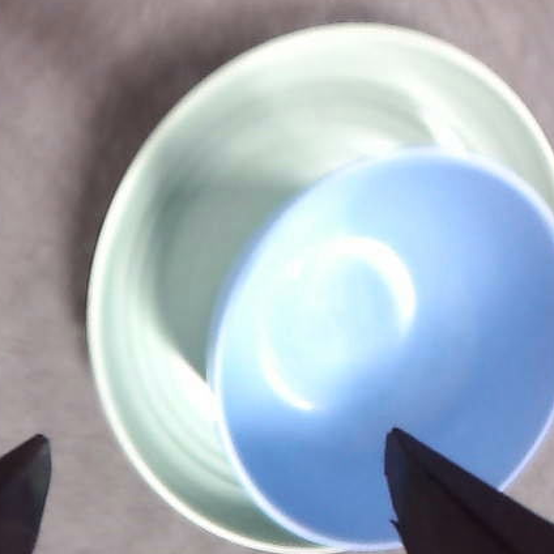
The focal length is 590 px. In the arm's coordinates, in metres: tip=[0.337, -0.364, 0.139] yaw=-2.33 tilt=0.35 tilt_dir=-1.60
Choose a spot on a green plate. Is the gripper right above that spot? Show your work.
Green plate: pixel (171, 254)
Where the gripper would land: (151, 352)
Gap right in the image ~ 0.009 m
Gap up in the image ~ 0.037 m
Image right, in the arm's axes = (cos(yaw), sin(yaw)) = (cos(-2.33), sin(-2.33)) = (-0.688, -0.725)
Image up, in the arm's axes = (-sin(yaw), cos(yaw)) = (0.725, -0.688)
Move = gap right * image right + gap up * image up = 0.009 * (-0.688, -0.725) + 0.037 * (0.725, -0.688) = (0.021, -0.032) m
New position = tip + move = (0.337, -0.364) + (0.021, -0.032) = (0.358, -0.396) m
Length of the move = sqrt(0.021**2 + (-0.032)**2) = 0.038 m
Lined up (within 0.02 m)? 0.038 >= 0.02, so no
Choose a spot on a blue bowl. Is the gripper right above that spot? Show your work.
Blue bowl: pixel (407, 345)
Where the gripper would land: (151, 352)
Gap right in the image ~ 0.112 m
Gap up in the image ~ -0.004 m
Image right, in the arm's axes = (cos(yaw), sin(yaw)) = (cos(-2.33), sin(-2.33)) = (-0.688, -0.725)
Image up, in the arm's axes = (-sin(yaw), cos(yaw)) = (0.725, -0.688)
Move = gap right * image right + gap up * image up = 0.112 * (-0.688, -0.725) + (-0.004) * (0.725, -0.688) = (-0.080, -0.078) m
New position = tip + move = (0.337, -0.364) + (-0.080, -0.078) = (0.257, -0.442) m
Length of the move = sqrt((-0.080)**2 + (-0.078)**2) = 0.112 m
Lined up (within 0.02 m)? 0.112 >= 0.02, so no
